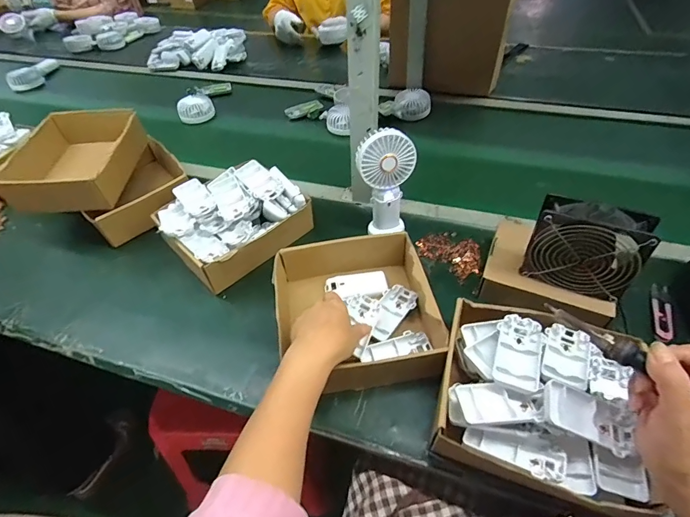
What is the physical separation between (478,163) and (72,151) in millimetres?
868

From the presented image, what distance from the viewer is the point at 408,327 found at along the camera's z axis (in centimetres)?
55.6

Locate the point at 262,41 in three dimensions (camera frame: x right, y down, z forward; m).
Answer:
(-0.293, -0.775, 1.345)

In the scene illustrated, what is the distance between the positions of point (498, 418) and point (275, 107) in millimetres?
899

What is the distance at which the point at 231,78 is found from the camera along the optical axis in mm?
1144

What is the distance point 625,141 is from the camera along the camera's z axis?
88.2cm

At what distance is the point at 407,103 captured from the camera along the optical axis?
92.6 centimetres

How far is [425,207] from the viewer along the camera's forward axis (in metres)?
0.71

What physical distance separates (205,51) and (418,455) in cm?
127.0

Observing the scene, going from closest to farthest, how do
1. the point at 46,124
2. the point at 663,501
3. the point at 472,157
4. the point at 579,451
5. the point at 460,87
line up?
the point at 663,501
the point at 579,451
the point at 46,124
the point at 472,157
the point at 460,87

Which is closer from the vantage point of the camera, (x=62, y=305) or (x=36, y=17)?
(x=62, y=305)

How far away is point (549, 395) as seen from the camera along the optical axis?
1.306ft

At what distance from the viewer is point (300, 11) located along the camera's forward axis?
1476 mm

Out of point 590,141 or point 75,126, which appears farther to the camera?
point 590,141

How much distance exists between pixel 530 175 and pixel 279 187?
52.9 centimetres

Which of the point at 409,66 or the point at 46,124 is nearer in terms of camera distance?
the point at 46,124

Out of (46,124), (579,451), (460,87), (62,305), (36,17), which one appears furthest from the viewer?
(36,17)

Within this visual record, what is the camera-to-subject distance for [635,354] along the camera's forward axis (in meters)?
0.35

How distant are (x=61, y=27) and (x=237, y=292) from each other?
187.4 centimetres

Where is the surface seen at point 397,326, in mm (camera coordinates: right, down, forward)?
(75, 95, 554)

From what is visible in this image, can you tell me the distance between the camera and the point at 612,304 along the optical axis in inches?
19.70

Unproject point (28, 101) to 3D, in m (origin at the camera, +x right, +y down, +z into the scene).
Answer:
(-0.962, -0.479, 1.143)

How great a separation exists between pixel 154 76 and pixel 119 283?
81.1 centimetres
